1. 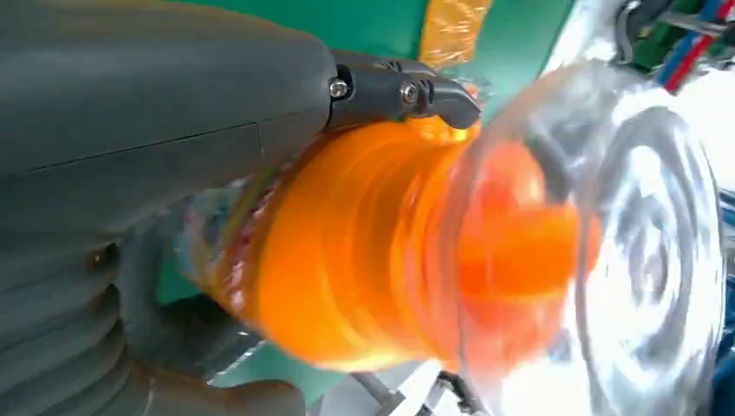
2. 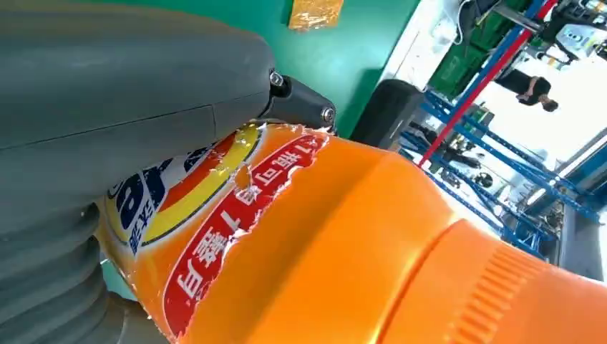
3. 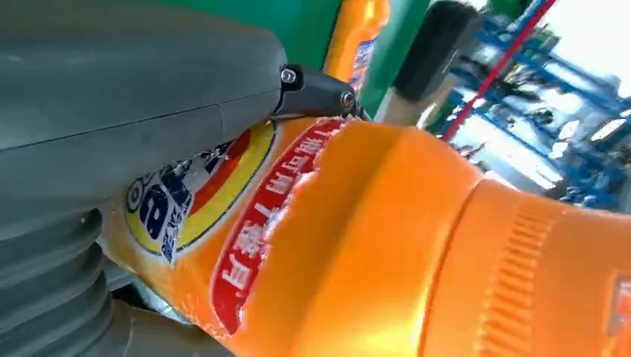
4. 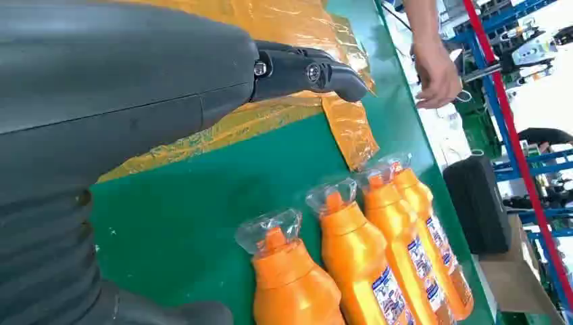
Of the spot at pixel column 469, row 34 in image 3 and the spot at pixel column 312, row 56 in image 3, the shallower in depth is the spot at pixel column 312, row 56 in image 3.
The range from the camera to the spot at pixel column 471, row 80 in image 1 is 0.52 m.
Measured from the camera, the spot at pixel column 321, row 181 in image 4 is 0.38 m away.
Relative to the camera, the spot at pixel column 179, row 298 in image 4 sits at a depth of 0.22 m.
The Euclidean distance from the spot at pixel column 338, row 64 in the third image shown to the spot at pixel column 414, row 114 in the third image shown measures 0.49 m.
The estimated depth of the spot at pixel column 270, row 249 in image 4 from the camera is 0.25 m.
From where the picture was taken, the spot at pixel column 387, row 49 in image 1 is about 0.38 m away.
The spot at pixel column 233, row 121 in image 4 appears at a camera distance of 0.30 m.
